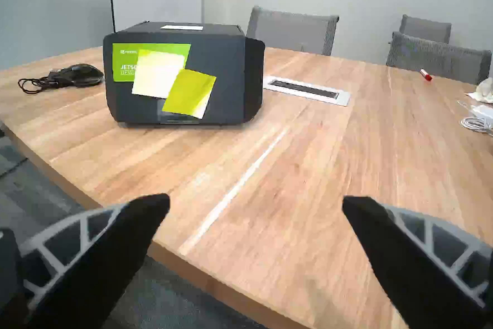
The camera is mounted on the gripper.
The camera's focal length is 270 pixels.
<question>If the black mouse at (81, 75) tows the yellow sticky note at (190, 92) behind it, which way is the pair heading in the image, right or left?</question>
<answer>Left</answer>
<question>Moving rightward in the image from the yellow sticky note at (190, 92), is the gripper heading toward or away from the black mouse at (81, 75)?</question>
<answer>Away from</answer>
<question>Should the camera pan left to bring the green label at (123, 52) to the centre of the shot?</question>
<answer>Yes</answer>
